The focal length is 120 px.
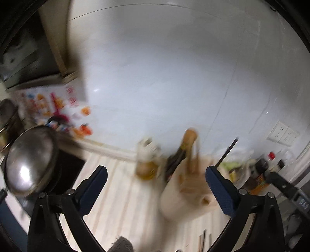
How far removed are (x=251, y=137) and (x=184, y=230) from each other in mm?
357

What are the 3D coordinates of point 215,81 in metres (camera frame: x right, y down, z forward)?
(0.129, -0.106, 0.212)

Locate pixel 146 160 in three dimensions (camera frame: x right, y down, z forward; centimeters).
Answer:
(-2.5, 8.1, 32.2)

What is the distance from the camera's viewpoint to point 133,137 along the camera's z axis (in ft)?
1.233

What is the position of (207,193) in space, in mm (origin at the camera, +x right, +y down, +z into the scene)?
(101, 121, 193)

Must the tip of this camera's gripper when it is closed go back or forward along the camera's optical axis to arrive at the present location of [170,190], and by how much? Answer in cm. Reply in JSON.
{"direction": "forward", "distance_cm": 10.6}

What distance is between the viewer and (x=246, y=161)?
31.1 cm

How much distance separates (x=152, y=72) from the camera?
0.747ft

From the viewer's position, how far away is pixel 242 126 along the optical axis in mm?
264

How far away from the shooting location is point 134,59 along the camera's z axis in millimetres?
211

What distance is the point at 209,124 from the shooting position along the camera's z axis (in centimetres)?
28.7

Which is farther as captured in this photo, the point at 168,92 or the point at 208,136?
the point at 208,136

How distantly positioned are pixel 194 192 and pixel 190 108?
0.186 m

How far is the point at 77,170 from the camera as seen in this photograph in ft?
1.196

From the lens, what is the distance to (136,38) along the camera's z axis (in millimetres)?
179

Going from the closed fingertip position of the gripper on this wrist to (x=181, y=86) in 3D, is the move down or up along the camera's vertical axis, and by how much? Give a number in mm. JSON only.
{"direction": "up", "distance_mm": 132}

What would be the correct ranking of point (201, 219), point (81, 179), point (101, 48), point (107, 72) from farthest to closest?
point (81, 179) → point (201, 219) → point (107, 72) → point (101, 48)

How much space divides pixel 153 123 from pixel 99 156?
0.277 meters

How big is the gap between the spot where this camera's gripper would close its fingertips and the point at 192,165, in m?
0.142

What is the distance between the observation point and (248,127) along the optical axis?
260mm

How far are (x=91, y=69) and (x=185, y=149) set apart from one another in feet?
1.008

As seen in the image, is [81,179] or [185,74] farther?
[81,179]

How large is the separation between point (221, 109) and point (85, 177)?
1.596ft

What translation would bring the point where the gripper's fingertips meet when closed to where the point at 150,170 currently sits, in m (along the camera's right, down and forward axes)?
(-0.016, 0.089, 0.232)

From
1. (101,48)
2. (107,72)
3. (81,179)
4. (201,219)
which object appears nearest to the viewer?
(101,48)

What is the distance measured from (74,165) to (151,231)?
36.6cm

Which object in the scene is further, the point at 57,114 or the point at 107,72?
the point at 57,114
